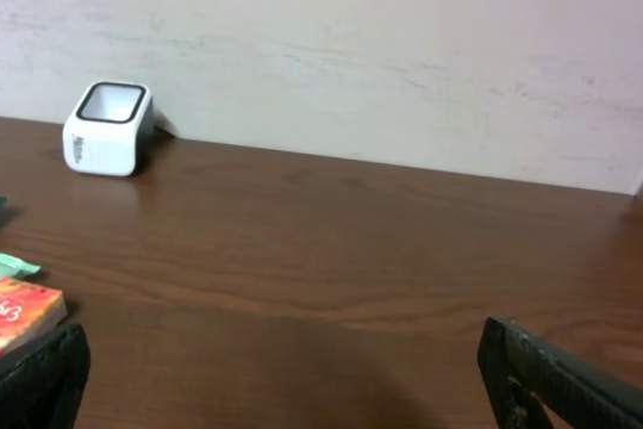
| the red packet at pixel (17, 309) L/R | Left |
| estimated depth of the red packet at pixel (17, 309) | 10.2 inches |
